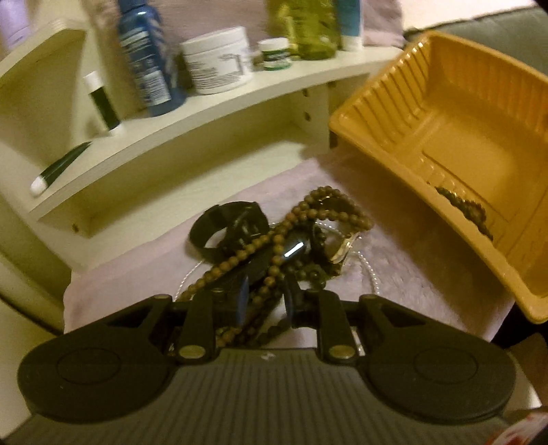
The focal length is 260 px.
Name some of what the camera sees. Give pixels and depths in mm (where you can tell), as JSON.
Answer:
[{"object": "silver wristwatch", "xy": [294, 249], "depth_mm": 176}, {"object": "clear glass plate", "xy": [368, 274]}, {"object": "cream shelf", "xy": [205, 113], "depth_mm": 199}]

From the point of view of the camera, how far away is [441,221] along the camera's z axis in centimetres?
19.0

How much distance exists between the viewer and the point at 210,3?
0.189m

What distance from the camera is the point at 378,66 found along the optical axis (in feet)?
0.787

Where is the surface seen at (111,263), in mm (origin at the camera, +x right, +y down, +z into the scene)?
(-160, 45, 223)

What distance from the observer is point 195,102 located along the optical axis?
0.212 m

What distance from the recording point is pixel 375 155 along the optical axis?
0.642 feet

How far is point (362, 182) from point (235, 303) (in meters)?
0.191

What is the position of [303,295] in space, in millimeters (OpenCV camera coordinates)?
(15, 32, 102)

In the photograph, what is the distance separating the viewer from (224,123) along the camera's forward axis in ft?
0.999

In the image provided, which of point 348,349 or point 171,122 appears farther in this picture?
point 171,122

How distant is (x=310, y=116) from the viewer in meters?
0.297

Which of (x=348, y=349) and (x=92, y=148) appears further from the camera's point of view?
(x=92, y=148)

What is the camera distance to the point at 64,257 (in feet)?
0.680

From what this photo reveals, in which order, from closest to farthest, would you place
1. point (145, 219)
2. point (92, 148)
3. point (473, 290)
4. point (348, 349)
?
point (348, 349)
point (473, 290)
point (92, 148)
point (145, 219)

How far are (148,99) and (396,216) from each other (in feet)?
0.805

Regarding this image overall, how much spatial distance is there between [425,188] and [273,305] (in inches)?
5.34

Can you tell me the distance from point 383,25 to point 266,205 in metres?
0.338
